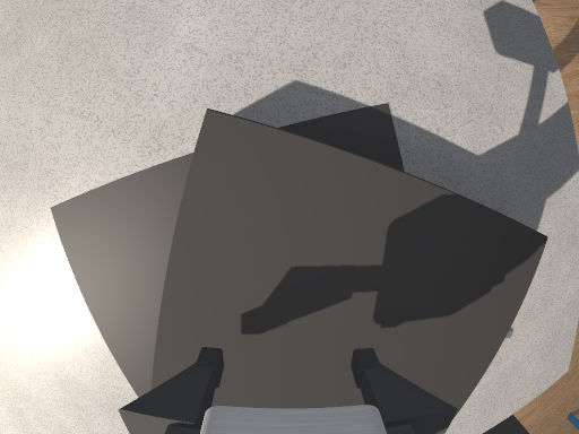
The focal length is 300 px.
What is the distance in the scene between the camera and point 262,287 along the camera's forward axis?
14.7 cm

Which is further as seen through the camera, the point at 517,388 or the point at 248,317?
the point at 517,388

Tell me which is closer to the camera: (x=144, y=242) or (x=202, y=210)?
(x=202, y=210)

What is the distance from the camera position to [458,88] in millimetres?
177

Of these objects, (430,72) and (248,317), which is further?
(430,72)

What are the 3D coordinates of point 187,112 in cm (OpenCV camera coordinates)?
(-6.3, -6.5, 17.2)

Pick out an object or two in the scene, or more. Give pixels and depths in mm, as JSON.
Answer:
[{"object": "box", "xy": [331, 272], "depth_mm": 147}]

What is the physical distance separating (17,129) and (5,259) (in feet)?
0.375

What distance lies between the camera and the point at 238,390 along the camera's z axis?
15.9 centimetres

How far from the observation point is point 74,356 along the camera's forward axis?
0.200m

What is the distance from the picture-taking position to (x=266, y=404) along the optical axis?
162 millimetres

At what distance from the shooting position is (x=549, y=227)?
0.203 metres

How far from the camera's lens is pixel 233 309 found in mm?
148

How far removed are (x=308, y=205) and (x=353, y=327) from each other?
72mm

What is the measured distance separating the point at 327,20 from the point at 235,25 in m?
0.059

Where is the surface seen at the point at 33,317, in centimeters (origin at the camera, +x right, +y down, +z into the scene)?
(-23.0, 9.0, 19.1)

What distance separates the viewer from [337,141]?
7.08 inches

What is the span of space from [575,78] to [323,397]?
1.690 m
